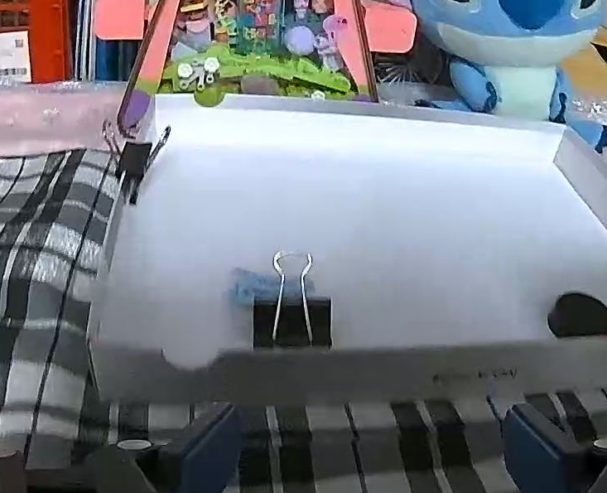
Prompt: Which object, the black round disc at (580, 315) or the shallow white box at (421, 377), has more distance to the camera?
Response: The black round disc

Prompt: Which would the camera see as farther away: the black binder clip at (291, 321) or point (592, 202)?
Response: Point (592, 202)

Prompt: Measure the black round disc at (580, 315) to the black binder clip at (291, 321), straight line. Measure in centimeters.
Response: About 14.3 centimetres

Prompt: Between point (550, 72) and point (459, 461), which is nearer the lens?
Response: Point (459, 461)

